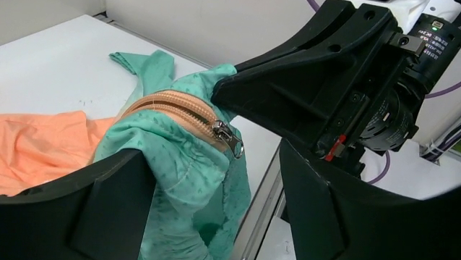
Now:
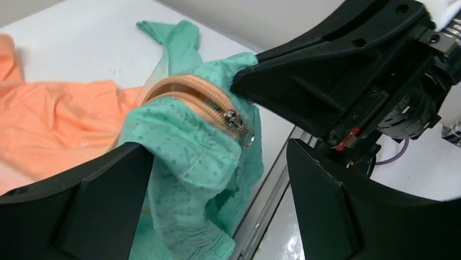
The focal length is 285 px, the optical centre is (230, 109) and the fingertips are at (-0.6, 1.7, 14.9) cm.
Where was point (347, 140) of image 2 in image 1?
[335, 149]
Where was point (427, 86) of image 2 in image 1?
[402, 96]
